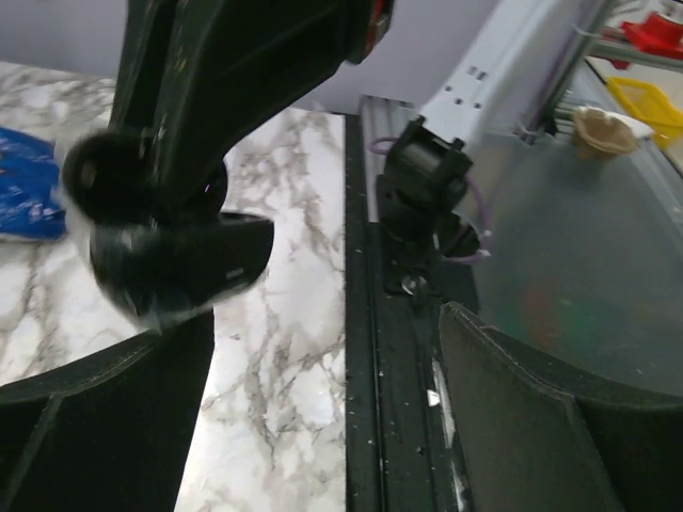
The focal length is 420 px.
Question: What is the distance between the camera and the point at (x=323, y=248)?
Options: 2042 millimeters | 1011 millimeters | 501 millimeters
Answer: 501 millimeters

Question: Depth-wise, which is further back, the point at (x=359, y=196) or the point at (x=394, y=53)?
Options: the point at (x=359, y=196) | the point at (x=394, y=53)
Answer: the point at (x=394, y=53)

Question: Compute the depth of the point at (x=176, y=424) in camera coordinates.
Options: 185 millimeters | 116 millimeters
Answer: 116 millimeters

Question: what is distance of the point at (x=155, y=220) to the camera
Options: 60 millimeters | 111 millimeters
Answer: 111 millimeters

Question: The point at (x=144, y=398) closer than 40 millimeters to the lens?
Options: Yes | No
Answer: No

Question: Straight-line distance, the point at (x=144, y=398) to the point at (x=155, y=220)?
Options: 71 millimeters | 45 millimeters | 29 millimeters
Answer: 45 millimeters

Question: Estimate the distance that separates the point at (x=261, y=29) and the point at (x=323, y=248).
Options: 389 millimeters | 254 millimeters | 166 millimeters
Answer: 389 millimeters

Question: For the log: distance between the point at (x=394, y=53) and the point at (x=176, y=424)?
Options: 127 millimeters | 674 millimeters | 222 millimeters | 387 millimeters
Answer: 674 millimeters

